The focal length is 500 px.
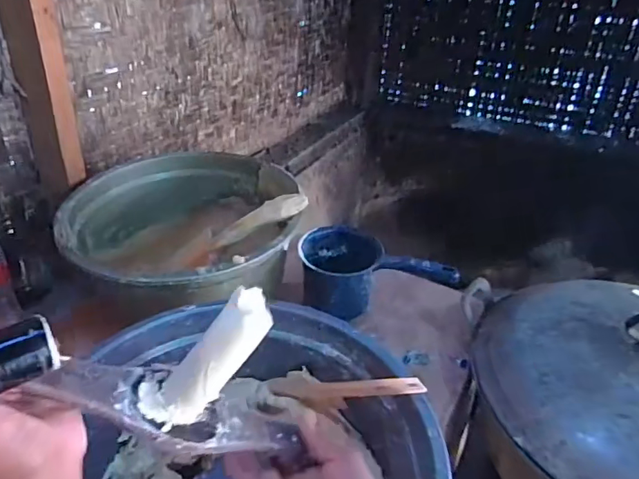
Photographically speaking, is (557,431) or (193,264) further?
(193,264)

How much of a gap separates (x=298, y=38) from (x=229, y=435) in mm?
1488

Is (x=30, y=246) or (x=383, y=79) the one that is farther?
(x=383, y=79)

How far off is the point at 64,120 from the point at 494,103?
5.326ft

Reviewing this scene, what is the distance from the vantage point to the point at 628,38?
171.8cm

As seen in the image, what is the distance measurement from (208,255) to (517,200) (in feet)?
5.485

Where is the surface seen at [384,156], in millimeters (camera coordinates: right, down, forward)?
(285, -370, 2229)

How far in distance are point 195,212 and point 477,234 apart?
5.051ft

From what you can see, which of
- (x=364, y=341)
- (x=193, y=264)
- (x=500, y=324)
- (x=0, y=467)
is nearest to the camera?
(x=0, y=467)

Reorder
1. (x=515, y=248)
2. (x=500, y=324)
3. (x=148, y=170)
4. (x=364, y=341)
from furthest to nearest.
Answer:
(x=515, y=248) > (x=148, y=170) > (x=500, y=324) > (x=364, y=341)

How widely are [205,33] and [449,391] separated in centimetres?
99.1

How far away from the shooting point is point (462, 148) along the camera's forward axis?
213.0 cm

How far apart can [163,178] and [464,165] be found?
4.944 ft

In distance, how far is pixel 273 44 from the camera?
150.4 centimetres

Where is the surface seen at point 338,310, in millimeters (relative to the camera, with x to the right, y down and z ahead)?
(32, 123, 861)

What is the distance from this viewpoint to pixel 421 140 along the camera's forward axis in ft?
7.141

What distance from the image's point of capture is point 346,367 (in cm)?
62.5

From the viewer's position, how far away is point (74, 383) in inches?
12.90

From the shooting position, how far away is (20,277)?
993 millimetres

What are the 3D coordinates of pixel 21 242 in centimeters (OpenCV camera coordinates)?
(-60.9, 0.6, 97.5)

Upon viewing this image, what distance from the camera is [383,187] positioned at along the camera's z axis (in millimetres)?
2234

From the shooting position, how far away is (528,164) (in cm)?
207.2

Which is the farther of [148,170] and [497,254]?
[497,254]
